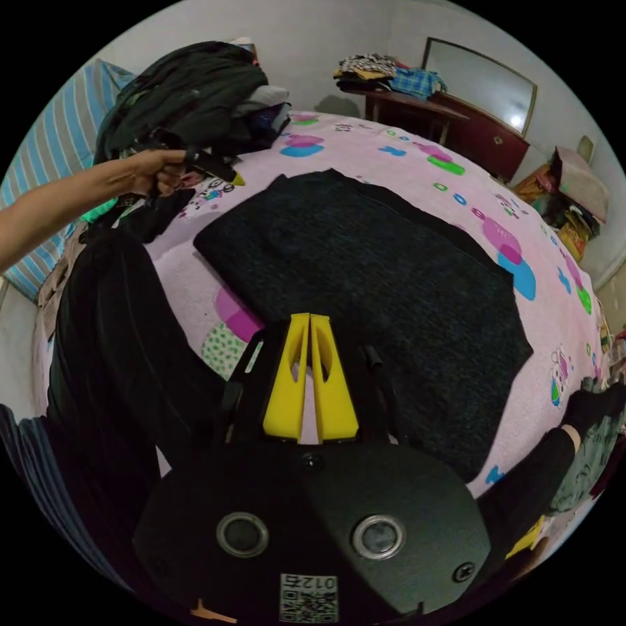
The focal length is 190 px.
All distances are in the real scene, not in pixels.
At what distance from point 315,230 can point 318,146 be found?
53.4cm

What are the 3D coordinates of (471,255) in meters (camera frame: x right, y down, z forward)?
(0.328, -0.119, 0.311)

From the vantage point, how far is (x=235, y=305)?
1.076 ft

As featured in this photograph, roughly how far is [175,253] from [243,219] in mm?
216

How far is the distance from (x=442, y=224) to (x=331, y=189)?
263 mm

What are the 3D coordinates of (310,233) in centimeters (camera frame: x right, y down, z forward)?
(-0.4, -14.2, 32.8)

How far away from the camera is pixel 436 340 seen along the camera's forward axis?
0.244 meters

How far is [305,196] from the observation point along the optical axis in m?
0.376

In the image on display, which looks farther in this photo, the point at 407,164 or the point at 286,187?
the point at 407,164

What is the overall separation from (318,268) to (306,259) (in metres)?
0.026

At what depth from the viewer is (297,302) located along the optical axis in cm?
27.9

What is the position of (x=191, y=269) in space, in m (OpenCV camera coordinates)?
(-0.269, -0.096, 0.372)

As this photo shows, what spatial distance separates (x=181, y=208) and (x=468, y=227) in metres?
0.831

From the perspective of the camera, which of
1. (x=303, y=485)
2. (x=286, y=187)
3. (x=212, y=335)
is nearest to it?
(x=303, y=485)

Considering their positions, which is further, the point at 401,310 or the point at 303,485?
the point at 401,310

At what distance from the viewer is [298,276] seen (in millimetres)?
297

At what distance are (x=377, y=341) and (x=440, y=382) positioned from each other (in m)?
0.109

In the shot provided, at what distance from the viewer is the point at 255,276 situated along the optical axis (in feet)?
0.998

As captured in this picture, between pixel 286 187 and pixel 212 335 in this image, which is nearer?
pixel 212 335

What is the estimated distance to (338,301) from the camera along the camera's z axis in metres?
0.274

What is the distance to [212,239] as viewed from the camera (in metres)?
0.341

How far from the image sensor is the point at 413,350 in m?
0.239

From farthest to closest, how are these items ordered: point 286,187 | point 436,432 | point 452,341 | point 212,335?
point 286,187 → point 212,335 → point 452,341 → point 436,432
